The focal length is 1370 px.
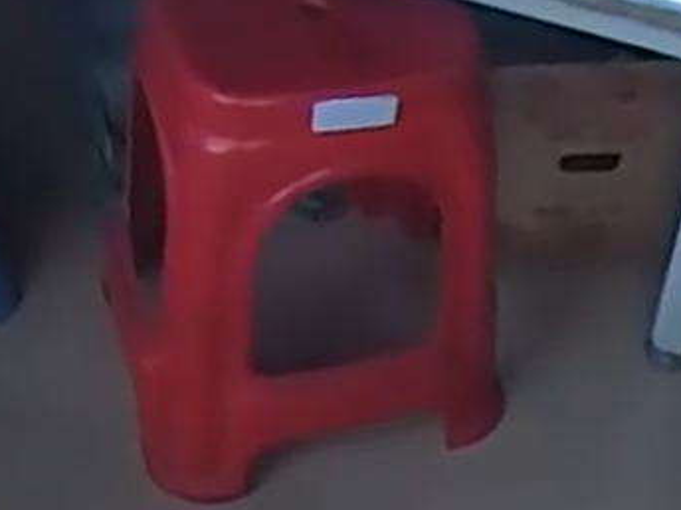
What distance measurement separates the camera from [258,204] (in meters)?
1.31

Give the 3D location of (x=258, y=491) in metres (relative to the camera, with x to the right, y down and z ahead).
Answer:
(-0.084, 0.245, 1.473)

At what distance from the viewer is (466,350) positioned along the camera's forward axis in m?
1.49

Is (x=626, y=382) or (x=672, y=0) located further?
(x=626, y=382)

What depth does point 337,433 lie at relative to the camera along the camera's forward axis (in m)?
1.50

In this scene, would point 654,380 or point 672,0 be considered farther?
point 654,380

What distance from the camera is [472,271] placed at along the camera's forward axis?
4.758 ft

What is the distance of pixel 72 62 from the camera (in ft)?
6.36

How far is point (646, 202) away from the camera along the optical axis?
5.352ft

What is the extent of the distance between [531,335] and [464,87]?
0.42 metres

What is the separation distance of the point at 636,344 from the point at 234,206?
0.59m

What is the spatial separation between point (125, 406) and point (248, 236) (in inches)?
10.48

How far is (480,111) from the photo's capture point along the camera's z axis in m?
1.34

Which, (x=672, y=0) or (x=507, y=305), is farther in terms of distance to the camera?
(x=507, y=305)

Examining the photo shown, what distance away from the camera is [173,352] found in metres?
1.45

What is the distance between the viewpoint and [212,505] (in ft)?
4.78

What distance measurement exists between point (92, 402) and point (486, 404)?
424 millimetres

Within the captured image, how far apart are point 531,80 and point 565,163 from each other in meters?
0.13

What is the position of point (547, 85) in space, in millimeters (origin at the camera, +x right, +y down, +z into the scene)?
(231, -189, 1518)

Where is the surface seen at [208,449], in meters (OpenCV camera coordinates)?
(-0.135, 0.201, 1.463)

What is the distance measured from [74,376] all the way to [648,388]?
0.67 metres
